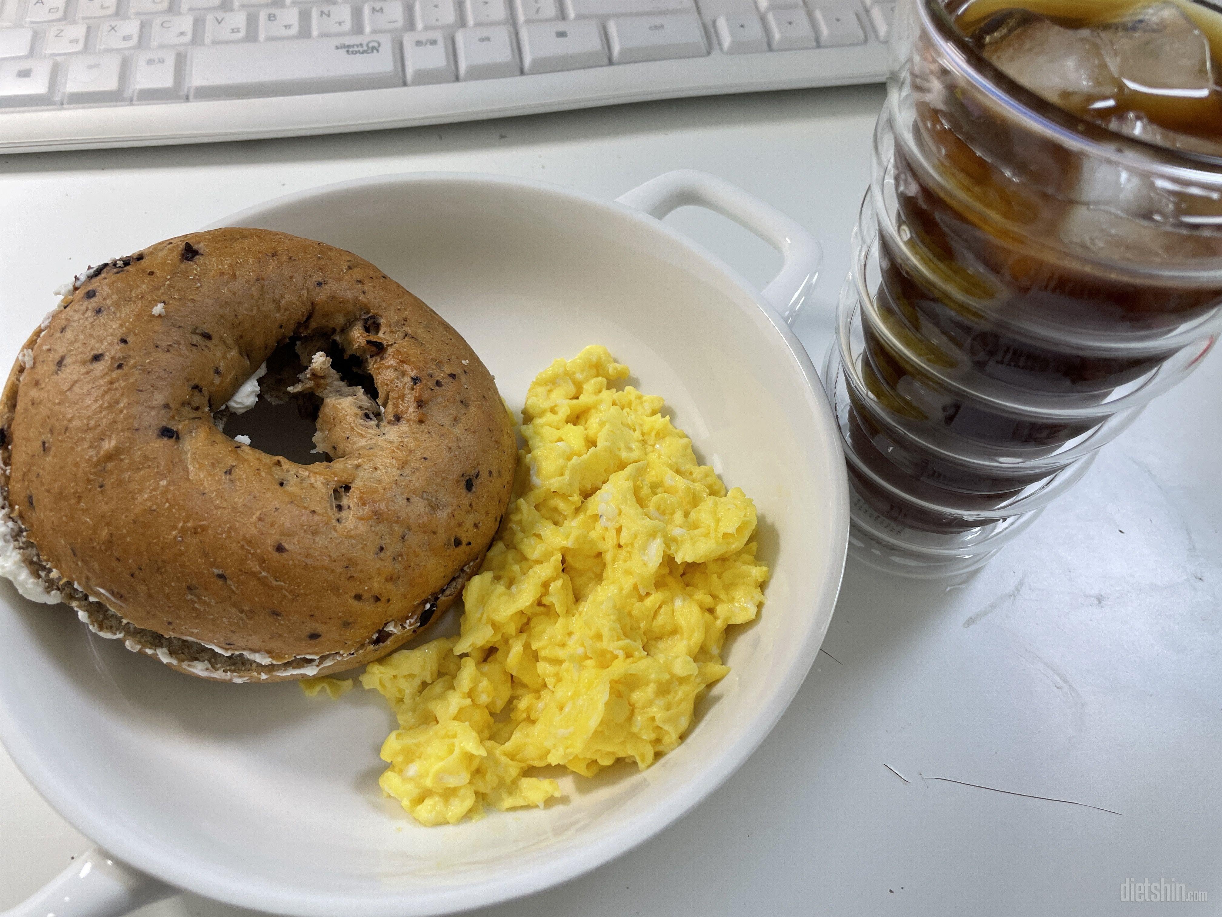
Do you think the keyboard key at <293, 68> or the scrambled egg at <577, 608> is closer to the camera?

The scrambled egg.

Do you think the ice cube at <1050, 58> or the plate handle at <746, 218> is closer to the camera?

The ice cube.

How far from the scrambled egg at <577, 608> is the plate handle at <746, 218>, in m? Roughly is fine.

0.13 m.

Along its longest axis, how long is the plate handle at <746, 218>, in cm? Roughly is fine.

6 cm.

